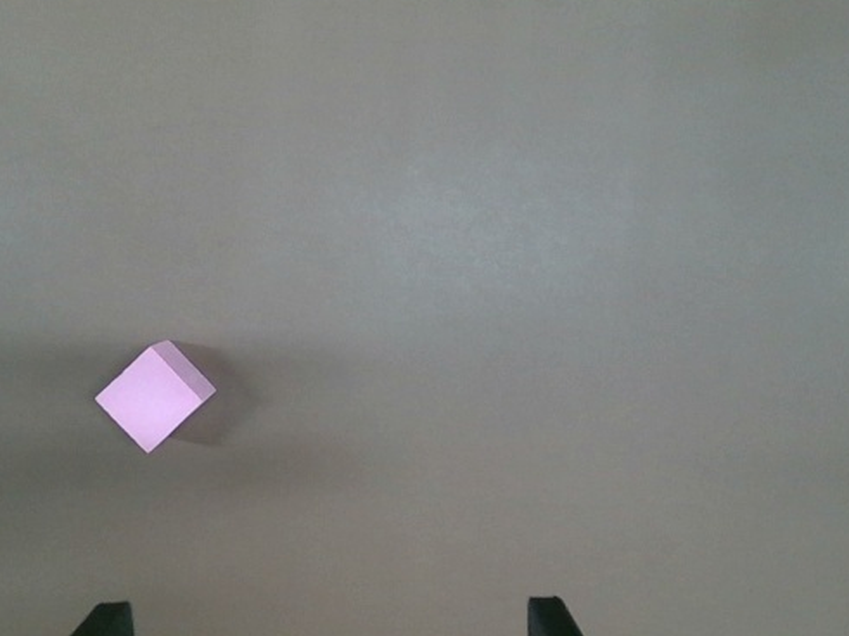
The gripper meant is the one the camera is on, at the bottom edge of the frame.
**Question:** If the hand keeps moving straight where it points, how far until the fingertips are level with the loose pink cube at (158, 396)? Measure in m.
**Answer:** 0.357 m.

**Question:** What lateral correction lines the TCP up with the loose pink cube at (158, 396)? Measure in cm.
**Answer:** Left by 15.6 cm.

